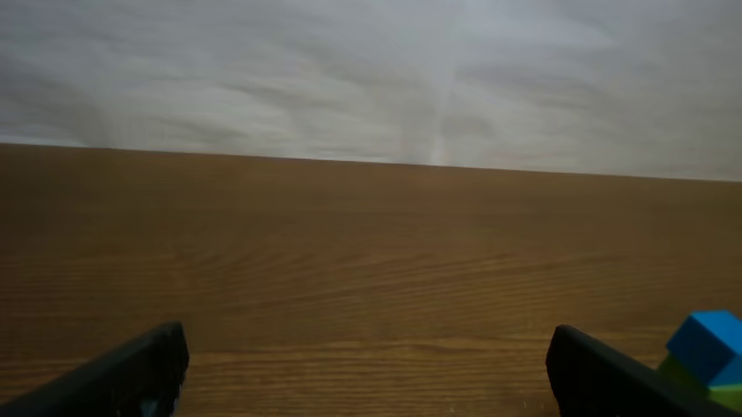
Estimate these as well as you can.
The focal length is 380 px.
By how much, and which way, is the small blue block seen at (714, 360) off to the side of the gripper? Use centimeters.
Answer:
right by 19.2 centimeters
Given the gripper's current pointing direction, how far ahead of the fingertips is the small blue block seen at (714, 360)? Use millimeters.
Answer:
92 millimeters
